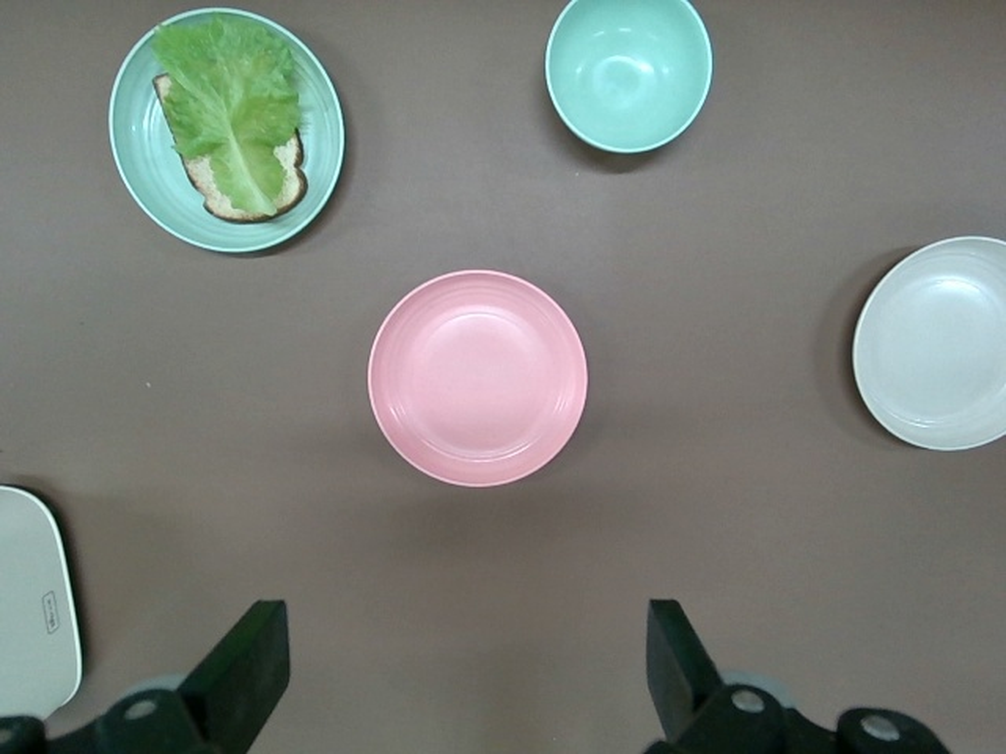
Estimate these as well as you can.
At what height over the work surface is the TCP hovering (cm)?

The fingertips are 41.5 centimetres off the work surface.

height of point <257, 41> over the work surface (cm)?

Point <257, 41> is 2.5 centimetres above the work surface.

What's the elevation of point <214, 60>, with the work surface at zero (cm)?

Point <214, 60> is 2.9 centimetres above the work surface.

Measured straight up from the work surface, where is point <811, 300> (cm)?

Relative to the work surface, the height of point <811, 300> is 0.0 centimetres.

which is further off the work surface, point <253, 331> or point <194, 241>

Of point <253, 331> and point <194, 241>, point <194, 241> is higher.

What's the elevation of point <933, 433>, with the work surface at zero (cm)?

Relative to the work surface, the height of point <933, 433> is 1.9 centimetres.

